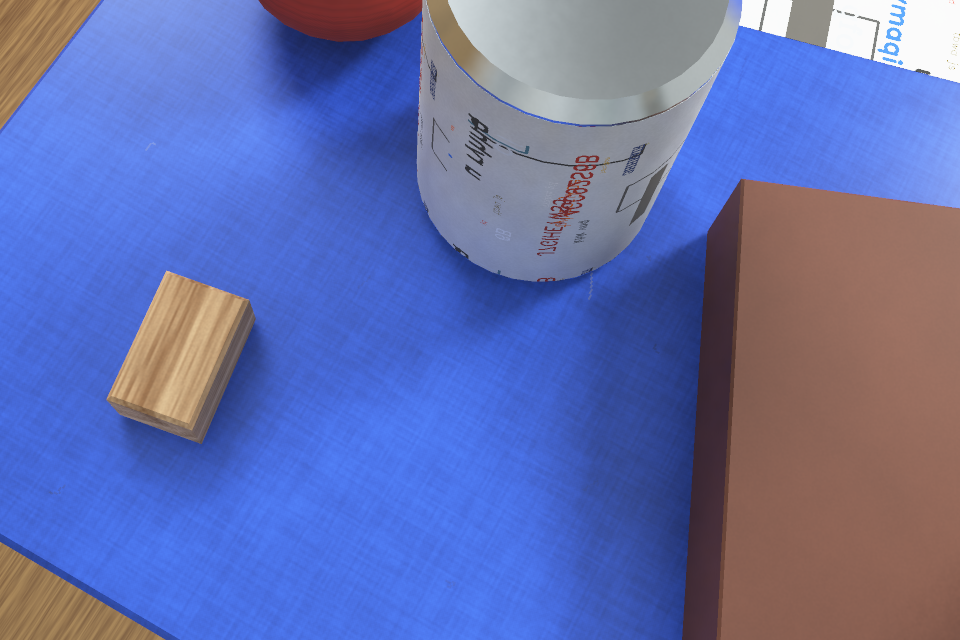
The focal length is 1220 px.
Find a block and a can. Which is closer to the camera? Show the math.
Block: pixel (182, 357), depth ≈ 33.5 cm
Can: pixel (558, 122), depth ≈ 26.9 cm
Comparison: 26.9 < 33.5
Closer: can
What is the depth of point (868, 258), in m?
0.34
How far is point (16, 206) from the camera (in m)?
0.37
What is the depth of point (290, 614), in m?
0.34
